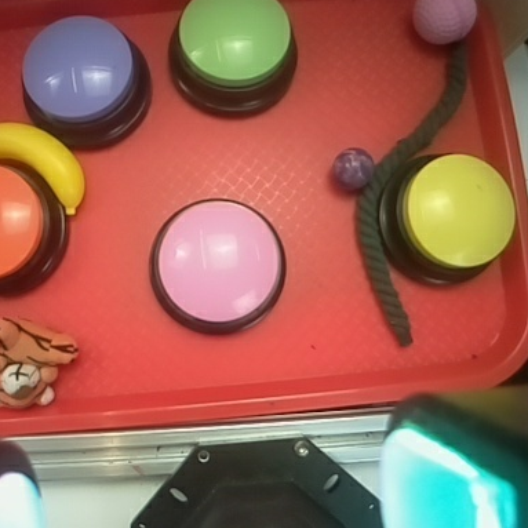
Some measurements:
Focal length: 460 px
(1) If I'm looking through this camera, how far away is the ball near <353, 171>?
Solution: Roughly 0.289 m
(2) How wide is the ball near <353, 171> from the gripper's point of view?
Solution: Roughly 0.027 m
